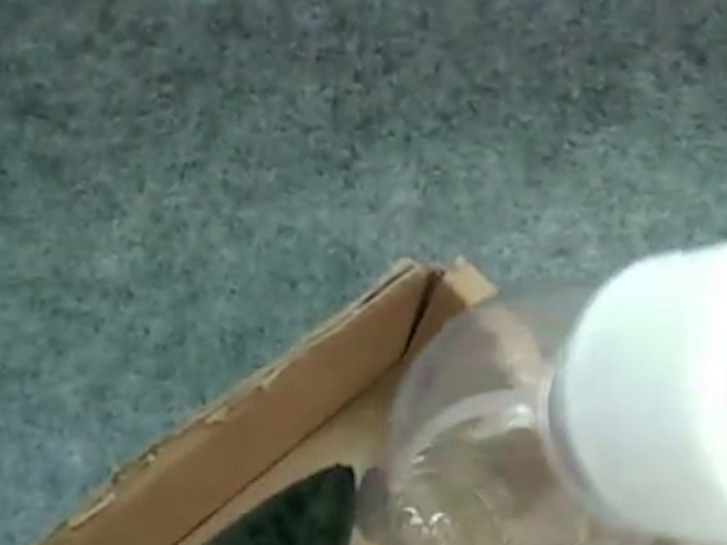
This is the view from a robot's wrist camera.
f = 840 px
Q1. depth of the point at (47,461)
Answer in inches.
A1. 6.7 in

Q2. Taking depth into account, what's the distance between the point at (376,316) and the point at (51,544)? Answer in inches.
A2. 2.5 in

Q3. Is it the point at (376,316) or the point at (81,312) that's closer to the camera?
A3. the point at (376,316)

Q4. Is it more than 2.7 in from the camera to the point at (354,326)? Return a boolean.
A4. true

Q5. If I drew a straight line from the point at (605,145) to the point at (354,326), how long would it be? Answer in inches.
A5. 3.5 in

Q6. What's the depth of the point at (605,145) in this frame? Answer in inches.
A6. 7.9 in

